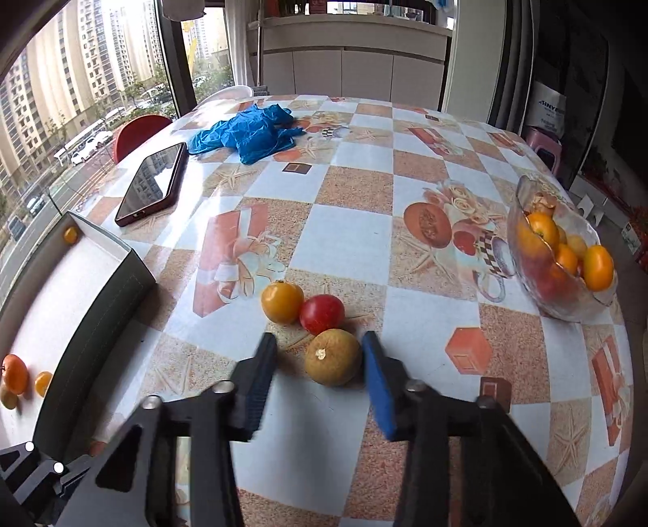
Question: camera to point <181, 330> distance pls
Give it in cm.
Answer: 13

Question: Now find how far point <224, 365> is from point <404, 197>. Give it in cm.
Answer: 19

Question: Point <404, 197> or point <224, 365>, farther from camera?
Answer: point <404, 197>

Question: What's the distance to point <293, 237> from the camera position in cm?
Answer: 17

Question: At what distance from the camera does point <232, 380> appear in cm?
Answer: 8

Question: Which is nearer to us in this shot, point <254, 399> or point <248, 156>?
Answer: point <254, 399>

